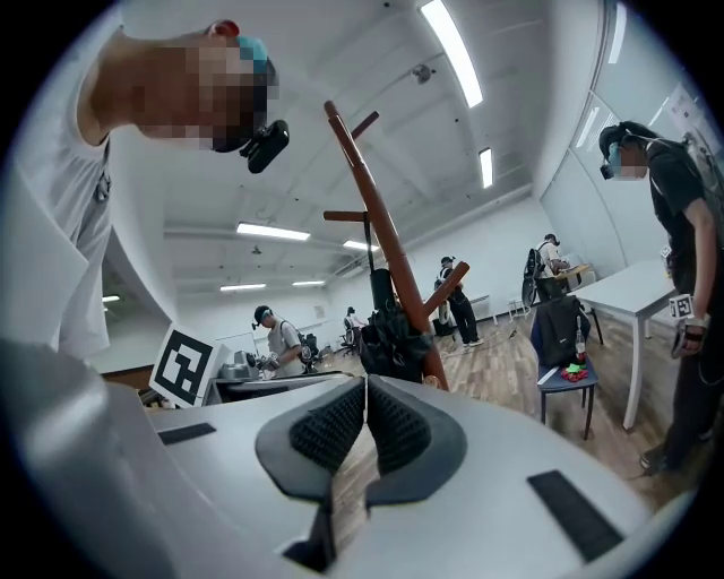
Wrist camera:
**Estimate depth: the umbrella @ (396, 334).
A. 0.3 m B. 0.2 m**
B.

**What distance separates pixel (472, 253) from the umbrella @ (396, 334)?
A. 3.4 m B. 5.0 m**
B.

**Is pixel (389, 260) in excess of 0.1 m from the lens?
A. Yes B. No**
A.

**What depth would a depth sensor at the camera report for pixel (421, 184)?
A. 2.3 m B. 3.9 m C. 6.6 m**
B.

